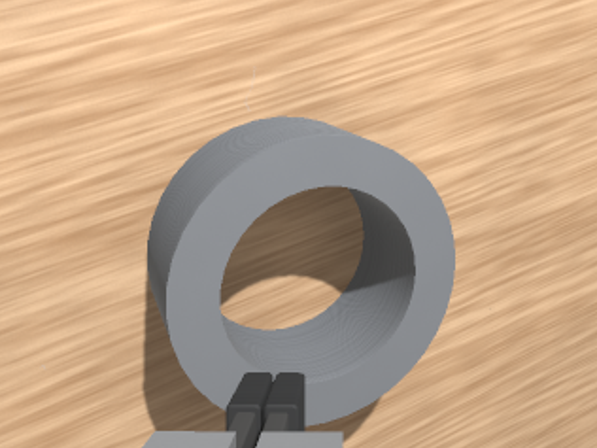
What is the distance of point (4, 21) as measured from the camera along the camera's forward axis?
0.754 ft

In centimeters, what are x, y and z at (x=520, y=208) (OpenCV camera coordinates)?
(11.1, -0.7, 32.5)

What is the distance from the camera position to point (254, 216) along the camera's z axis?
8.94 inches

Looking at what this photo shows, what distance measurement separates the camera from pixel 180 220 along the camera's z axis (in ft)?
0.751

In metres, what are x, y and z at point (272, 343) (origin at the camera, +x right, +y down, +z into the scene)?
(-0.010, 0.050, 0.283)

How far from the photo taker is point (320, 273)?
0.297 m

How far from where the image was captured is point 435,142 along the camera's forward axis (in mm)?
298

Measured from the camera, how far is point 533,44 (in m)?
0.301

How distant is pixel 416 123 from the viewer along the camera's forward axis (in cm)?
29.2

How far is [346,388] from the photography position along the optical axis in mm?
260

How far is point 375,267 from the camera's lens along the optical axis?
0.288 m

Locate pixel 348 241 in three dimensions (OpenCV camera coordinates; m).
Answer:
(0.022, 0.008, 0.297)
